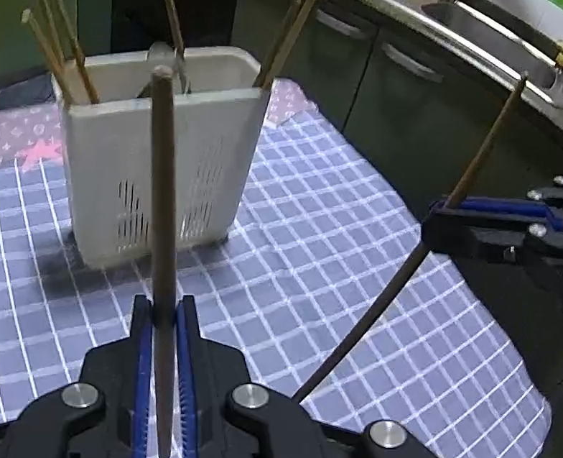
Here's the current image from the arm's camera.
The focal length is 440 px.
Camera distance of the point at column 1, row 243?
323 millimetres.
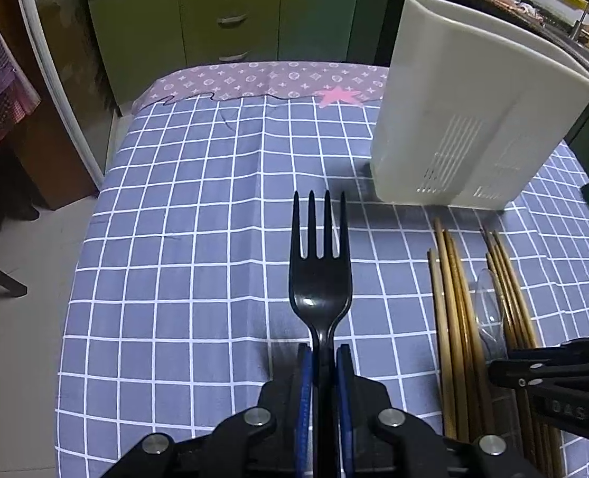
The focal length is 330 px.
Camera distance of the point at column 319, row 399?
101 millimetres.
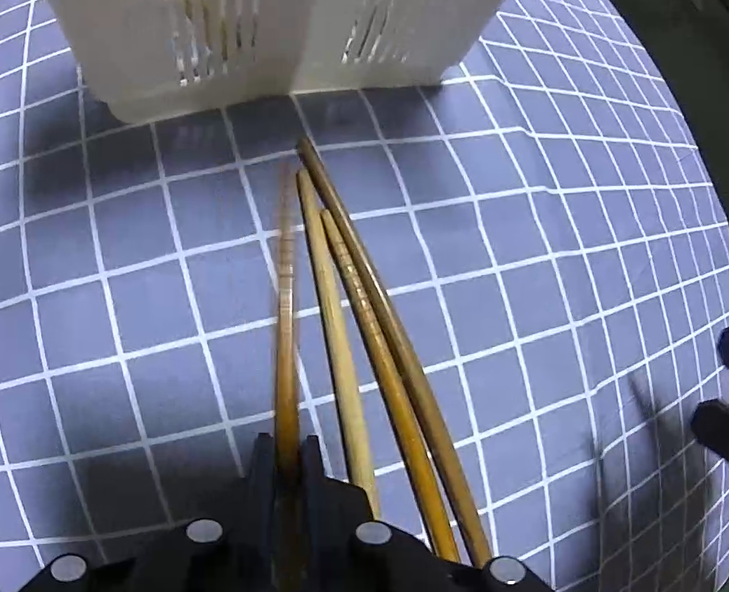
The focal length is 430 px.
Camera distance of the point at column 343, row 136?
149 millimetres.
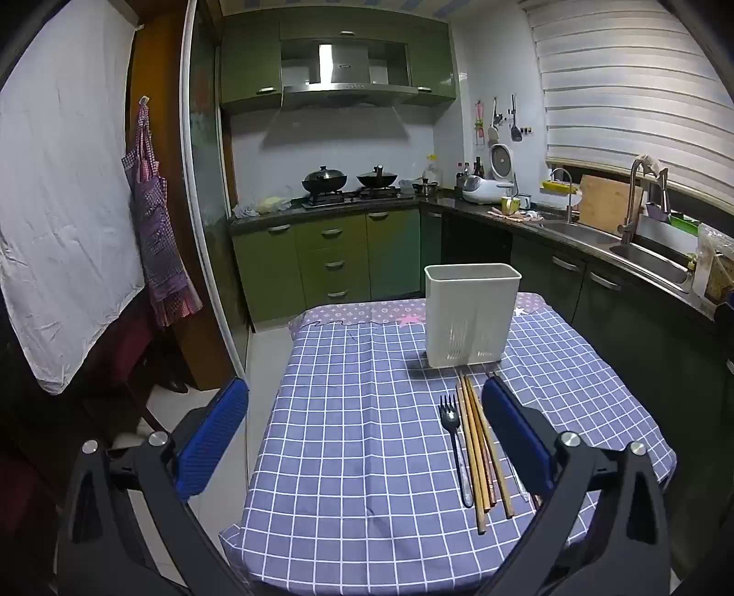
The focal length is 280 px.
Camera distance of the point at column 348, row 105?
1849 millimetres.
